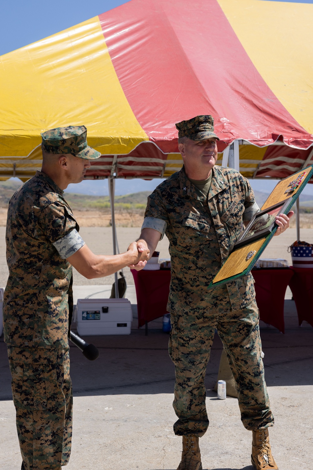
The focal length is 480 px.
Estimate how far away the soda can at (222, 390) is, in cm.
407.0
